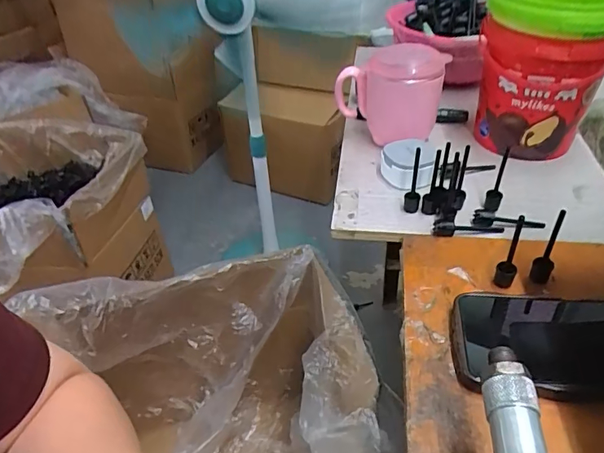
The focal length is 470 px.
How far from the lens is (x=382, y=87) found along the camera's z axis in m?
0.474

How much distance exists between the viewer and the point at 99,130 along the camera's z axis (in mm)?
1211

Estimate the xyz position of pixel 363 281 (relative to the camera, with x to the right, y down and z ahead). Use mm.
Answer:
(178, 159, 1338)

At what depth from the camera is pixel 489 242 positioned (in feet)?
1.304

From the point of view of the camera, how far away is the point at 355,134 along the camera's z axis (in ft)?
1.827

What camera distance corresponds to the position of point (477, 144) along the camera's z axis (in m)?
0.521

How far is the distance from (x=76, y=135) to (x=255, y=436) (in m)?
0.861

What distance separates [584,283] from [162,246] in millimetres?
1162

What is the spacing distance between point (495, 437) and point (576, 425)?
0.104 m

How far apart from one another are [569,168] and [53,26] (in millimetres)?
1996

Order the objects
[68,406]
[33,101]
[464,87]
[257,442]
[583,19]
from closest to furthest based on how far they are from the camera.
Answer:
[68,406], [583,19], [464,87], [257,442], [33,101]

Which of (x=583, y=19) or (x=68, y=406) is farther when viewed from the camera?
(x=583, y=19)

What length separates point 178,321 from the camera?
870 millimetres

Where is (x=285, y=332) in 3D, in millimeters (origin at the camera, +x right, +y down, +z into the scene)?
(-31, 209, 914)

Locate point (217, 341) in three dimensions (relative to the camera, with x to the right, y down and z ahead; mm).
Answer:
(-154, 211, 859)

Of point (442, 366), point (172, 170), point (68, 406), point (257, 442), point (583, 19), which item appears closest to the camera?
point (68, 406)

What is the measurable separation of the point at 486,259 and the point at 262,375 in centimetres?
67.3

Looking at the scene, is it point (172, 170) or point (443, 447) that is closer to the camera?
point (443, 447)

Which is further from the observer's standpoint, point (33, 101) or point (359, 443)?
point (33, 101)

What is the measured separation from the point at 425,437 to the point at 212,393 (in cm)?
75.3

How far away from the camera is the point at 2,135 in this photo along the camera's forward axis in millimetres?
1293

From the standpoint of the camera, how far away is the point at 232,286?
82.1 centimetres

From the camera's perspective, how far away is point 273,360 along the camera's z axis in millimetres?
935
